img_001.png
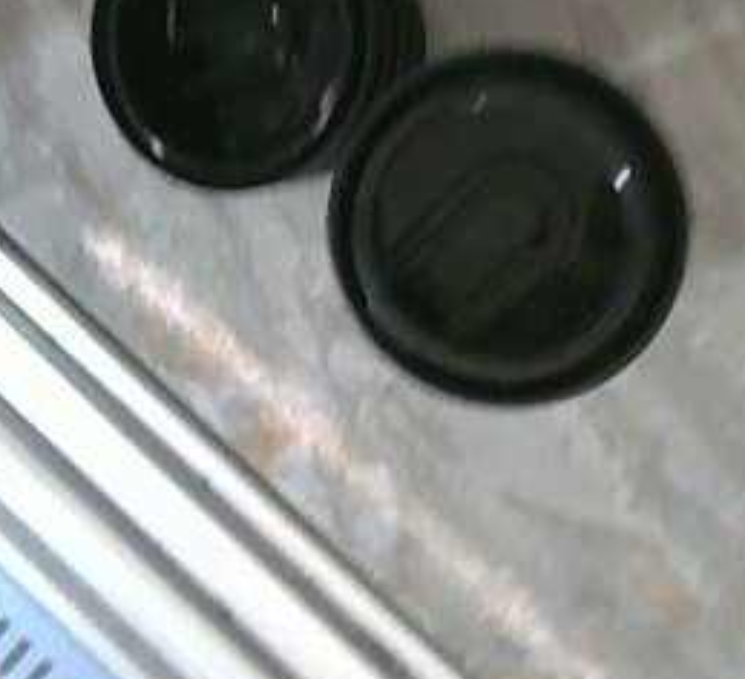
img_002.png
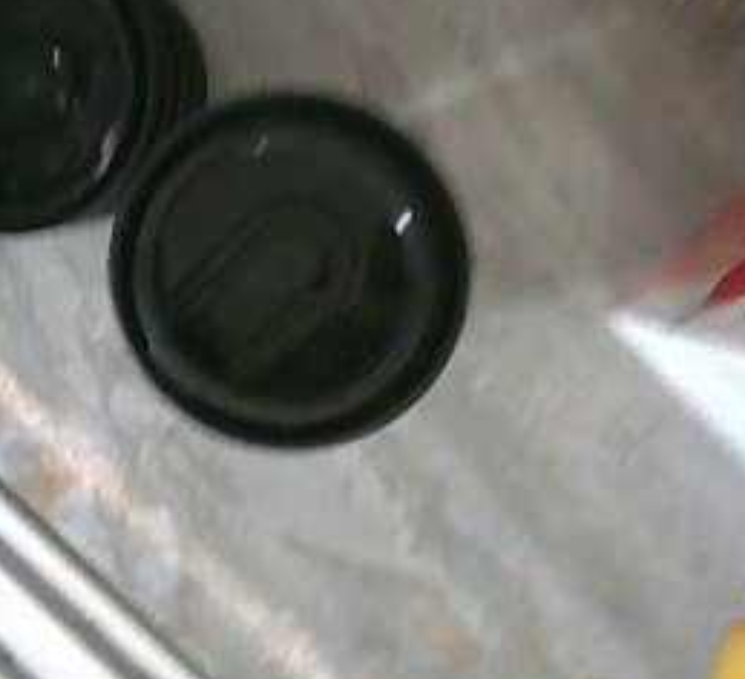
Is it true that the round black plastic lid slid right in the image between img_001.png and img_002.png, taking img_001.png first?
no

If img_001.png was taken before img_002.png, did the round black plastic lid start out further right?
yes

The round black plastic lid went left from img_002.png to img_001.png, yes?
no

